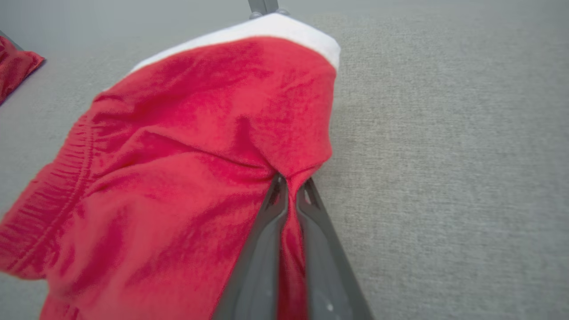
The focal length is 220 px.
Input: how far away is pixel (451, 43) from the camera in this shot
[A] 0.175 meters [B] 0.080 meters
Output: A
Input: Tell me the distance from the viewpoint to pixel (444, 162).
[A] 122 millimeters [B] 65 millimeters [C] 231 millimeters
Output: A
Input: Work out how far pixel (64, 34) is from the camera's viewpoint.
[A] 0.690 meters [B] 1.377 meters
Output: A
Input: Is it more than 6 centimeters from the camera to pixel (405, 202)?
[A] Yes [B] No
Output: A
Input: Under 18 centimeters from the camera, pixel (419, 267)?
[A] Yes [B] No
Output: A
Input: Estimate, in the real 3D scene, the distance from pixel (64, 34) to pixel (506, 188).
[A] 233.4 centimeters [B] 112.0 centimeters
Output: B
